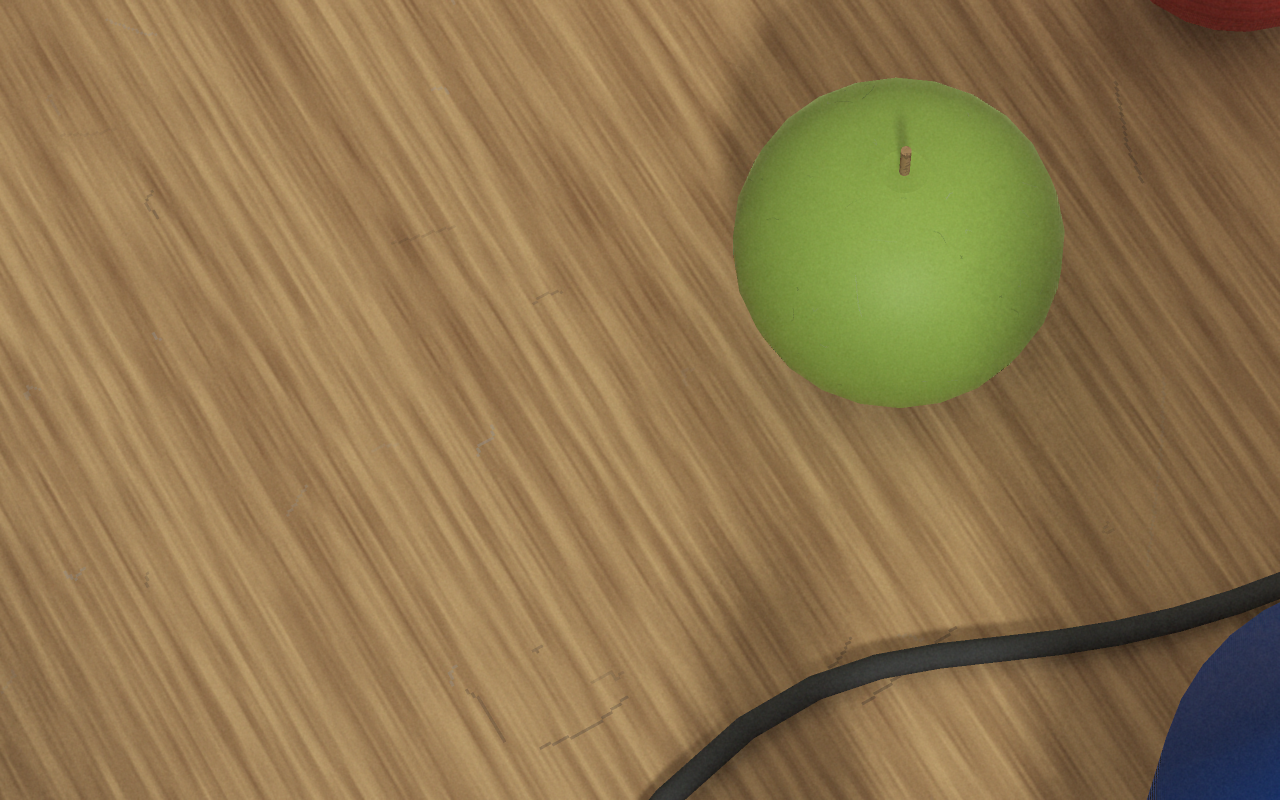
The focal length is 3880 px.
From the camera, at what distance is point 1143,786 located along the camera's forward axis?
92.2cm

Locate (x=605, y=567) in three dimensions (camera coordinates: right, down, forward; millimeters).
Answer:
(-8, 41, 948)

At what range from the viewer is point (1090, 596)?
942mm

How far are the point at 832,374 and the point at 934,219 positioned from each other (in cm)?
4.7

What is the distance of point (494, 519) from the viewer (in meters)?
0.954

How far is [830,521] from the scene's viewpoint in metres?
0.952

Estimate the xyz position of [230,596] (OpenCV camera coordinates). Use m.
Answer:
(-0.100, 0.048, 0.947)

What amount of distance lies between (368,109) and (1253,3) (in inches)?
8.95

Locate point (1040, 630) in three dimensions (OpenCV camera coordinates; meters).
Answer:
(0.097, 0.056, 0.939)

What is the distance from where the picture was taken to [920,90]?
926 millimetres

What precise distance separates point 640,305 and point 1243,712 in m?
0.341

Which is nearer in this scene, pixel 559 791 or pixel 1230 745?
pixel 1230 745

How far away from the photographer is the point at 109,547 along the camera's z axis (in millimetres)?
953

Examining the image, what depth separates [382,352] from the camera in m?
0.973

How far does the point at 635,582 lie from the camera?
94.6cm

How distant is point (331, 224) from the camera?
98.9 cm

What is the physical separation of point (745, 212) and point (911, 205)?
0.147 feet

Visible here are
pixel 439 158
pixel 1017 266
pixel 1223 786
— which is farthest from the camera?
pixel 439 158

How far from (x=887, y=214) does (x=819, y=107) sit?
1.54 inches

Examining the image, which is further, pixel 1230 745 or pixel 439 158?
pixel 439 158

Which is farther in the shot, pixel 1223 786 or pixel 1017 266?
pixel 1017 266

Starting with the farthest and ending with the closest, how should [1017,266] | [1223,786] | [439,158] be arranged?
[439,158]
[1017,266]
[1223,786]
